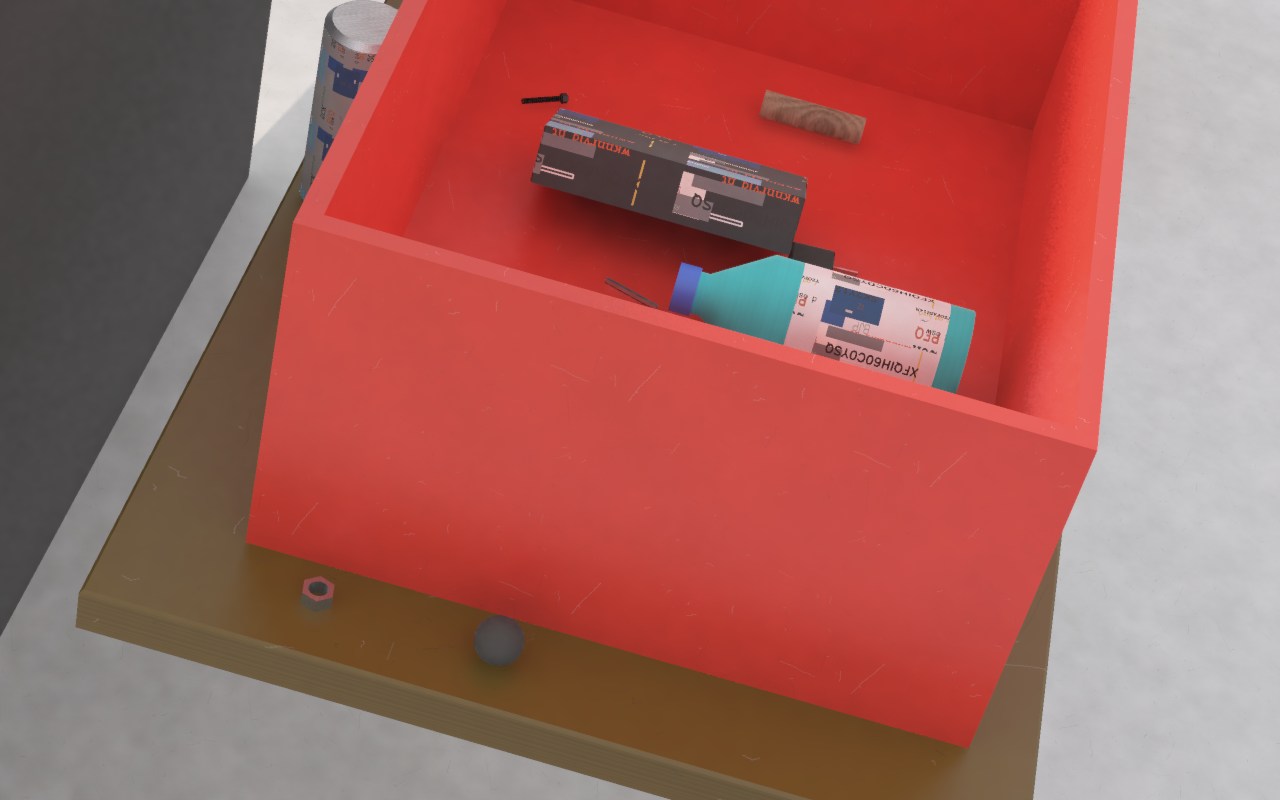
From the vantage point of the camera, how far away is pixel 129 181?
220.7 cm

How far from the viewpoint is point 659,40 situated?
1.856 m

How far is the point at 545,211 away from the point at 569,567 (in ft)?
1.178

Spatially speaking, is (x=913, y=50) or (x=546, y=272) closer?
(x=546, y=272)

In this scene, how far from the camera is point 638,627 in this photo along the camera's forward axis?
141.2cm

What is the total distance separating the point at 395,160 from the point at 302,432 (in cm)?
20.4

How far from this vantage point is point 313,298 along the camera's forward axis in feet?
4.304

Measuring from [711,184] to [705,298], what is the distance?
84 millimetres

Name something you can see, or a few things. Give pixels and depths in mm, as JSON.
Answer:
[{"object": "bottle", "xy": [833, 317], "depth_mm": 1566}, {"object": "bolt", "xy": [559, 98], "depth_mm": 1774}]

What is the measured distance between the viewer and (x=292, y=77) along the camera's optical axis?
2.867 m

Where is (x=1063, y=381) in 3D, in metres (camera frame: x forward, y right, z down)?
(1.371, 0.217, -0.009)

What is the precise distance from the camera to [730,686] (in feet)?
4.663

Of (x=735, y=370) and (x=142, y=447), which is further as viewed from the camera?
(x=142, y=447)

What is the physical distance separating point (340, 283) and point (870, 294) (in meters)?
0.393

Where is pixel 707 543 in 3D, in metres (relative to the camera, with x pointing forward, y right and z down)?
(1.365, 0.034, 0.073)

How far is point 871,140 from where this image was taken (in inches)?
71.57

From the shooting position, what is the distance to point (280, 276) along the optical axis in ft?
5.230

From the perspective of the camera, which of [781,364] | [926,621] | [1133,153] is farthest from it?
[1133,153]
